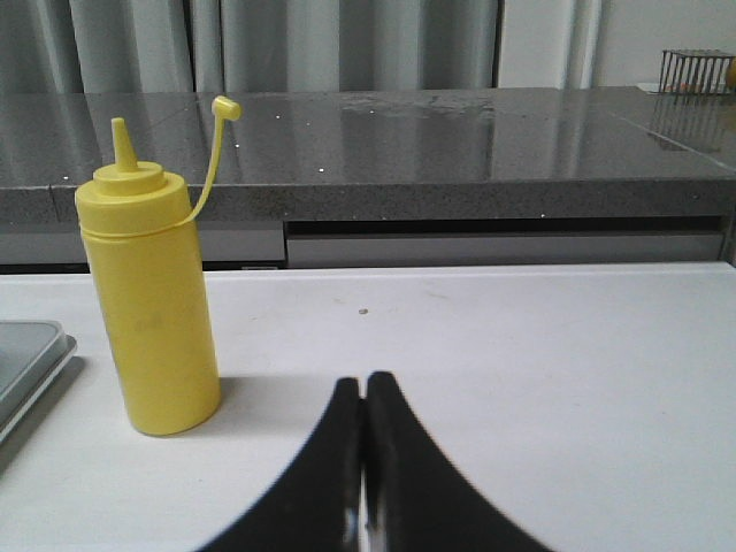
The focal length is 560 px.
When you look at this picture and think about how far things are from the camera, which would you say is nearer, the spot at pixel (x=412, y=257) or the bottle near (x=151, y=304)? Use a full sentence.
In the comparison between the spot at pixel (x=412, y=257) and the bottle near (x=151, y=304), the closer to the camera is the bottle near (x=151, y=304).

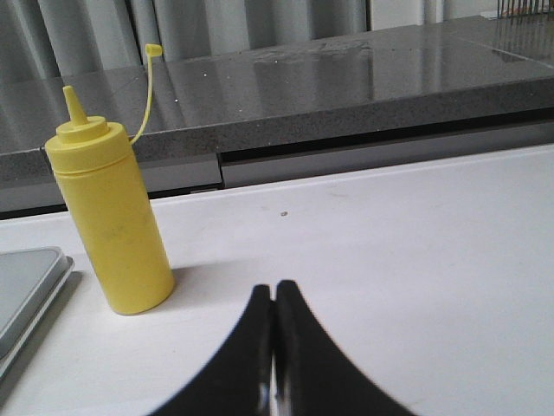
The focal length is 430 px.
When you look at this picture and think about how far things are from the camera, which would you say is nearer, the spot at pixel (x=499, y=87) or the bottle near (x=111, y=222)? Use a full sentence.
In the comparison between the spot at pixel (x=499, y=87) and the bottle near (x=111, y=222), the closer to the camera is the bottle near (x=111, y=222).

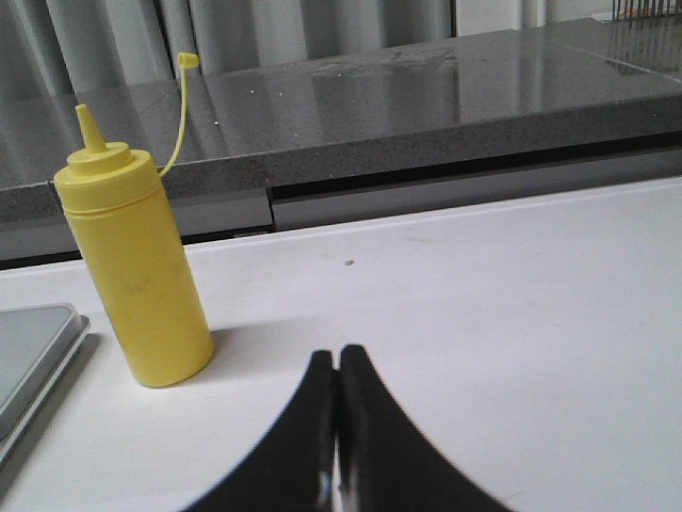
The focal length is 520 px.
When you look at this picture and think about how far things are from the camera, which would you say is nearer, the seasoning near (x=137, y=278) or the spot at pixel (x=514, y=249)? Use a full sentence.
In the comparison between the seasoning near (x=137, y=278) and the spot at pixel (x=514, y=249), the closer to the camera is the seasoning near (x=137, y=278).

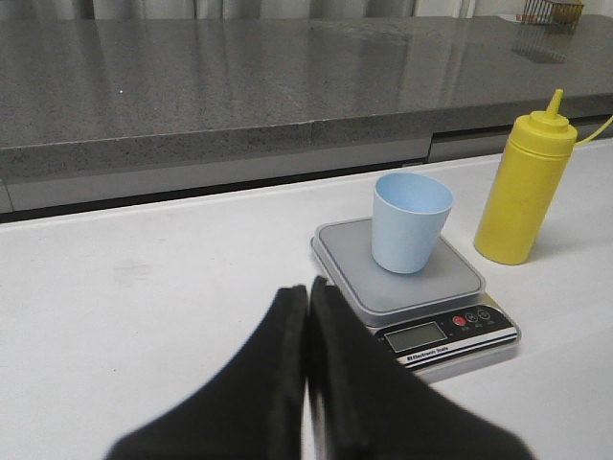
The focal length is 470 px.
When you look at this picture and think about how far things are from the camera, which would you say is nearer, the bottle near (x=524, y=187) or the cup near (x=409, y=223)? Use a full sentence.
In the comparison between the bottle near (x=524, y=187) and the cup near (x=409, y=223), the closer to the camera is the cup.

